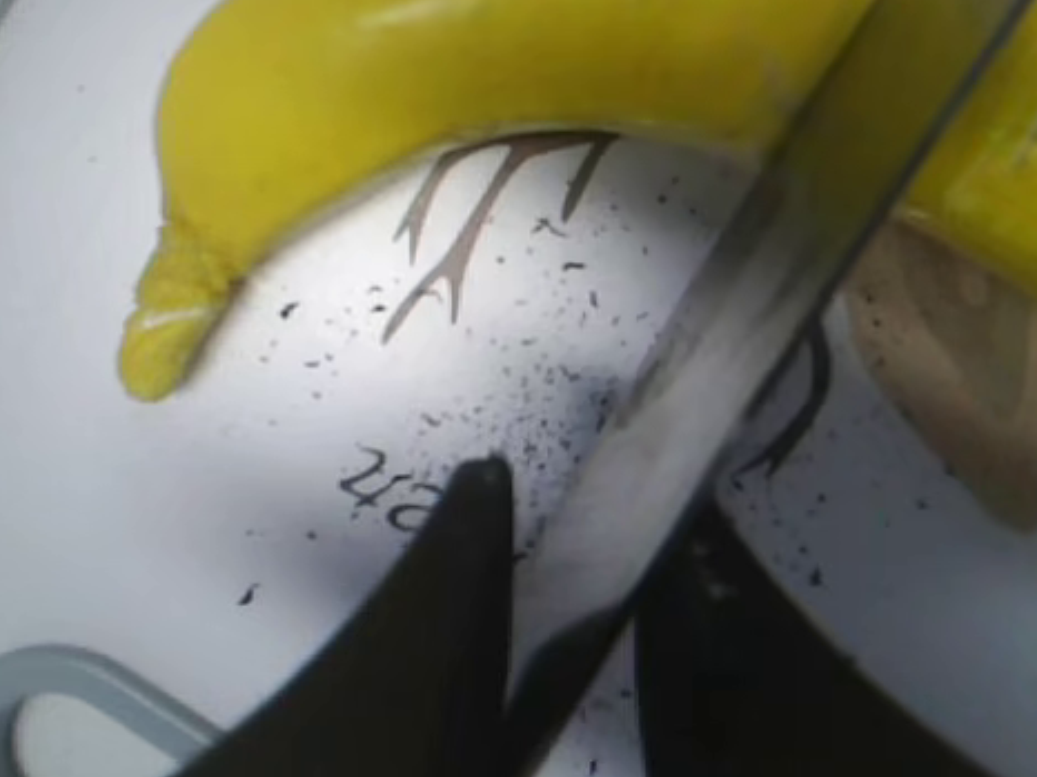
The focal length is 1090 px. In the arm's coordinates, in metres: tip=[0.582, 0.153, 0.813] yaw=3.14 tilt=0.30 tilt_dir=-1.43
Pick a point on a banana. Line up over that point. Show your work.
Banana: pixel (635, 3)
Where the gripper would land: (585, 472)
Offset right in the image ≈ 0.006 m
Offset up in the image ≈ 0.062 m
Image right, in the arm's axes = (cos(yaw), sin(yaw)) = (cos(3.14), sin(3.14)) = (-1.000, 0.002)
Image up, in the arm's axes = (-sin(yaw), cos(yaw)) = (-0.002, -1.000)
Move = offset right * image right + offset up * image up = 0.006 * (-1.000, 0.002) + 0.062 * (-0.002, -1.000) = (-0.006, -0.062) m
New position = tip + move = (0.582, 0.153) + (-0.006, -0.062) = (0.576, 0.091) m
Length of the move = sqrt((-0.006)^2 + (-0.062)^2) = 0.062 m
Already lined up (within 0.02 m)? 0.062 >= 0.02, so no
